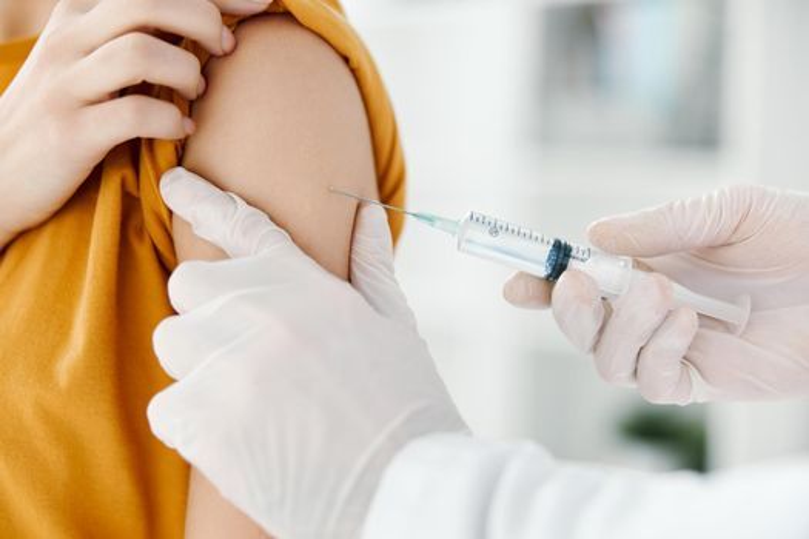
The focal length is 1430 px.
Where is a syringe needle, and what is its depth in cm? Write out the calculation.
Location: (418, 216)
Edges: (328, 188), (456, 228)
Size in pixels = √((456 − 328)² + (228 − 188)²) = 134 px
Real size ≈ 4.9 cm
Distance = focal length × real size / size in pixels = 1430 × 4.9 / 134 = 52.3 cm
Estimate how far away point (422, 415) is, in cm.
47.3
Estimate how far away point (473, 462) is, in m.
0.441
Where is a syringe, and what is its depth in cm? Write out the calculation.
Location: (560, 259)
Edges: (332, 188), (748, 318)
Size in pixels = √((748 − 332)² + (318 − 188)²) = 436 px
Real size ≈ 16.1 cm
Distance = focal length × real size / size in pixels = 1430 × 16.1 / 436 = 52.8 cm
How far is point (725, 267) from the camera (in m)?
0.585
